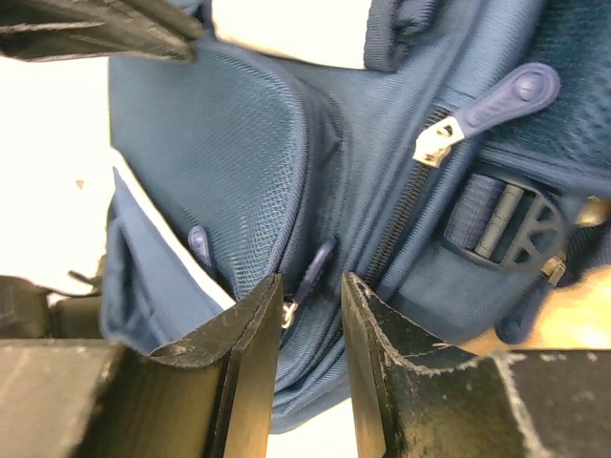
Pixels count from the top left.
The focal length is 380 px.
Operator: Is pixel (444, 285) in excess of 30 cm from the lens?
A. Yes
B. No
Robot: B.
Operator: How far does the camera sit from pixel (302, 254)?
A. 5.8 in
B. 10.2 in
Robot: A.
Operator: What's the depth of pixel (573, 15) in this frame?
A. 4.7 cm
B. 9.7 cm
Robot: B.
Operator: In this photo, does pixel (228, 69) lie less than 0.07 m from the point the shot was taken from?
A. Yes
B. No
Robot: B.
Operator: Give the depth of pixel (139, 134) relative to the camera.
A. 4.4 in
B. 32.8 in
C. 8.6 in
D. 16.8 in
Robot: C.
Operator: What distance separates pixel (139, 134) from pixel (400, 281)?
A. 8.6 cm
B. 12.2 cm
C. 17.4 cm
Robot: C.
